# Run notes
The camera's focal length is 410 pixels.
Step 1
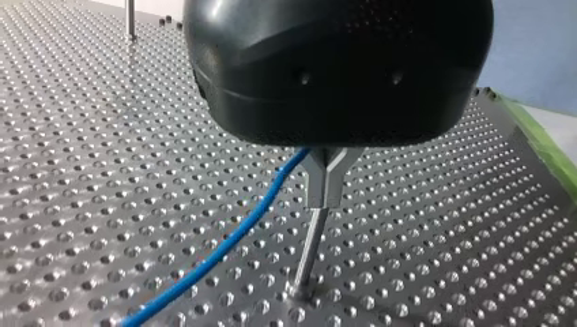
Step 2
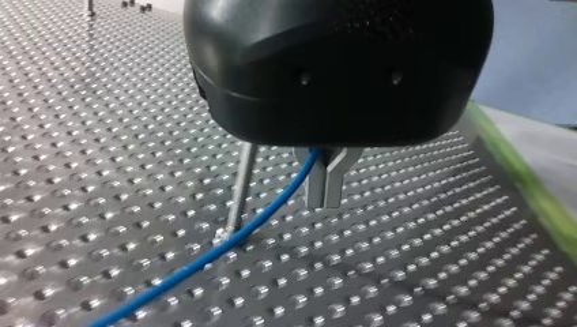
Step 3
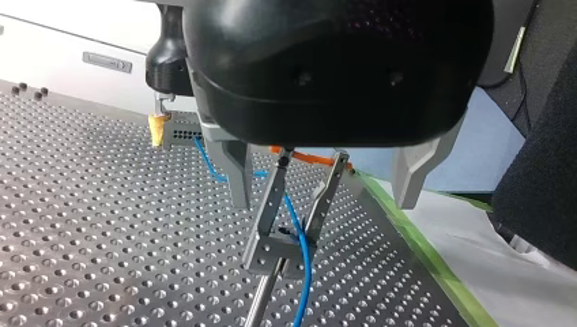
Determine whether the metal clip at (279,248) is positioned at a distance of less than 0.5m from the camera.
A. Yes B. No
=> A.
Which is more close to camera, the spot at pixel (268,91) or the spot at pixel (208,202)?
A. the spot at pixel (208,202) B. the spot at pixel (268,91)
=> B.
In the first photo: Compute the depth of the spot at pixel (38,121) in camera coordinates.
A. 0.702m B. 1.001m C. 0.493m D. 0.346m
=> D.
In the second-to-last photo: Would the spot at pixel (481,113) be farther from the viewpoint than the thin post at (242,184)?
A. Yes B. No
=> A.
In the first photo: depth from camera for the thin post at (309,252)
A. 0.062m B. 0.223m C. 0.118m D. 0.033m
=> B.
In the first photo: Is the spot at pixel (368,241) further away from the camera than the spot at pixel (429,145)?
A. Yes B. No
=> B.
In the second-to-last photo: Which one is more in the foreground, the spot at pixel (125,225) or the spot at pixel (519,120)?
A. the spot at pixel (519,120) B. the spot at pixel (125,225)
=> B.
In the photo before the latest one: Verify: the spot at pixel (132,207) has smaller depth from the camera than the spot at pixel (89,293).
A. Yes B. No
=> B.
